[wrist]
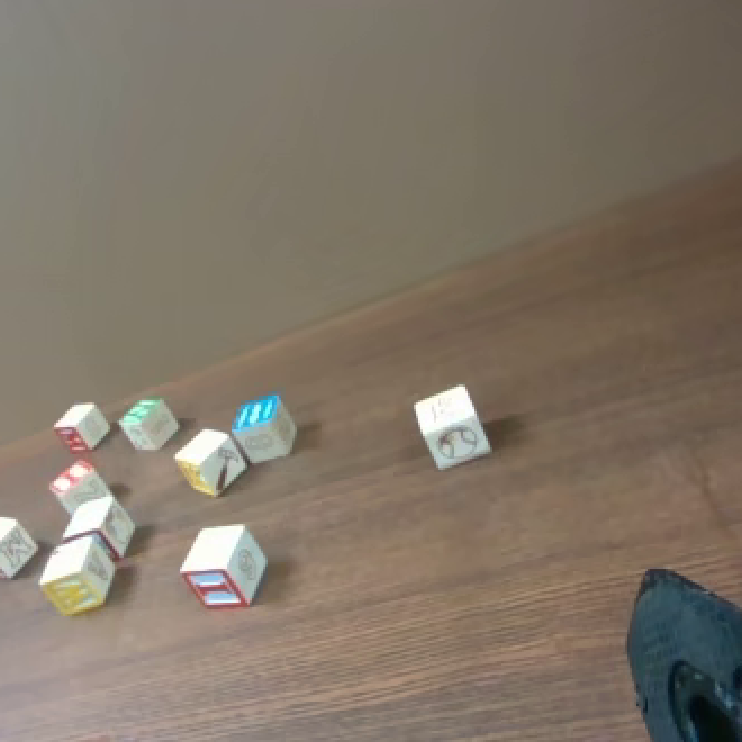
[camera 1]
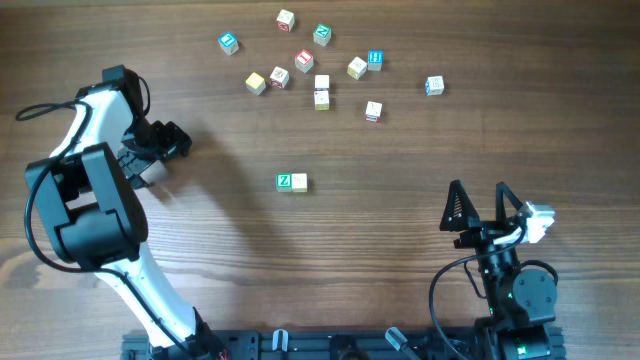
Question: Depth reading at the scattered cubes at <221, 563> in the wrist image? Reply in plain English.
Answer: By my estimate, the scattered cubes at <221, 563> in the wrist image is 14.4 in from the camera.

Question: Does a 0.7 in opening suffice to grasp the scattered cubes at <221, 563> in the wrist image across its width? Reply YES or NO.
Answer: NO.

